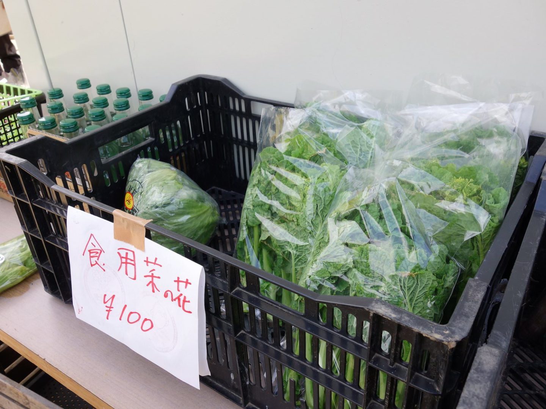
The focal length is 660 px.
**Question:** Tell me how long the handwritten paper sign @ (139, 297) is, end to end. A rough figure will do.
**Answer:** 11 inches

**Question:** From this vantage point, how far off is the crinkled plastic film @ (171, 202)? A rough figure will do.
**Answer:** 40 inches

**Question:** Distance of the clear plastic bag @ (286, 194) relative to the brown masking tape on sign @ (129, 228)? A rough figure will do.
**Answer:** 8 inches

